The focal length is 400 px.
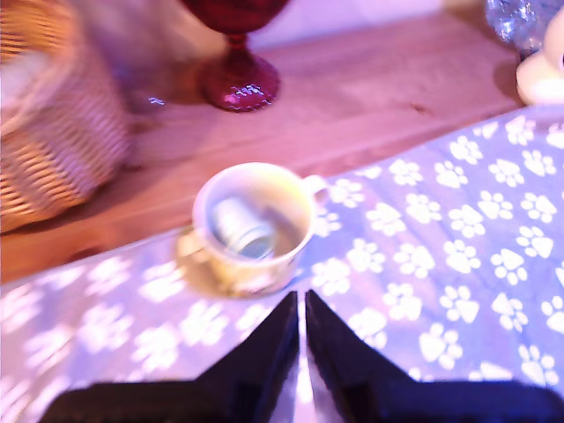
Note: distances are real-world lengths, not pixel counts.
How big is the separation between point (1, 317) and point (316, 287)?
25.5cm

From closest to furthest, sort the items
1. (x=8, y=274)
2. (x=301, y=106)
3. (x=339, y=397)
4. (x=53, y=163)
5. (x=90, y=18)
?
1. (x=339, y=397)
2. (x=53, y=163)
3. (x=8, y=274)
4. (x=90, y=18)
5. (x=301, y=106)

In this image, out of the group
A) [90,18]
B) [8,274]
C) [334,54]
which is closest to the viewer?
[8,274]

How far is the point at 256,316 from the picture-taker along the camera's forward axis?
1.083 feet

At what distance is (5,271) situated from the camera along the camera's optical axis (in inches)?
13.38

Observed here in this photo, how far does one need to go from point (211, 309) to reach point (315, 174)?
0.185 metres

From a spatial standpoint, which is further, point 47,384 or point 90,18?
point 90,18

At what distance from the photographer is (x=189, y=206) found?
15.52 inches

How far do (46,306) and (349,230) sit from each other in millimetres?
269

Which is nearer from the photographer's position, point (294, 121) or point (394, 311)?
point (394, 311)

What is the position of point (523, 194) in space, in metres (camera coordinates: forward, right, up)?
(0.428, 0.255, 0.023)

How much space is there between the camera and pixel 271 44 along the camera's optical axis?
544 millimetres

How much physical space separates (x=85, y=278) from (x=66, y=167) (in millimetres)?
93

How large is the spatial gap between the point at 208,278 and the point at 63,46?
0.215 metres

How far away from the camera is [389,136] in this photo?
47.4 centimetres

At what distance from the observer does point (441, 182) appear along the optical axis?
1.413 feet

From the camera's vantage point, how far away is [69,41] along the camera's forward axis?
0.310m

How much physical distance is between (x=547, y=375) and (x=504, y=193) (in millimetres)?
189

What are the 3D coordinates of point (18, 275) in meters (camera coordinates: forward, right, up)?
(0.338, -0.226, -0.051)

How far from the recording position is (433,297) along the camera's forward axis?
351 mm

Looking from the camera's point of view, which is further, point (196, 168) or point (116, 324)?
point (196, 168)

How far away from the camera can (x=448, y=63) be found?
57.1 centimetres

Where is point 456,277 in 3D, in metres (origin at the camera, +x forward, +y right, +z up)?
(0.365, 0.156, -0.056)
